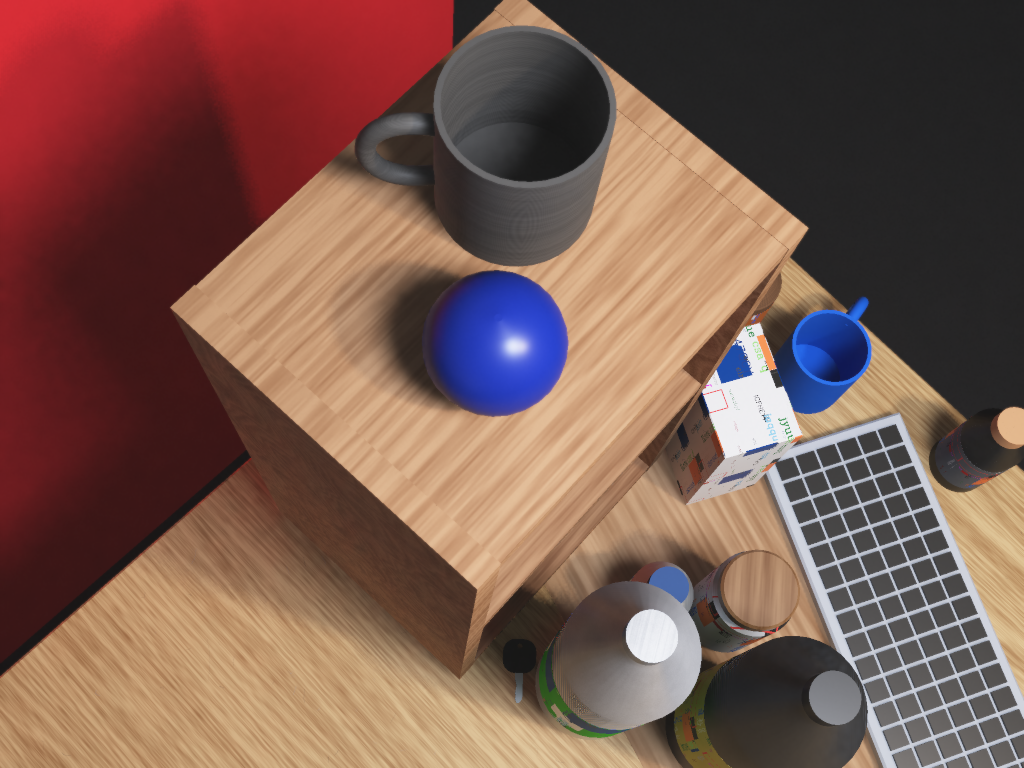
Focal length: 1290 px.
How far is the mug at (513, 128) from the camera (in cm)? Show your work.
True size ≈ 10.9 cm
Endpoints: (440, 220), (581, 44)
Size in the image = √((581 - 440)² + (220 - 44)²) = 226 px
Distance = focal length × true size / size in the image = 1290 × 10.9 / 226 = 62.2 cm
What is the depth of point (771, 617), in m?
0.923
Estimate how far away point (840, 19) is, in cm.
222.8
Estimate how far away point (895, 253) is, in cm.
209.8
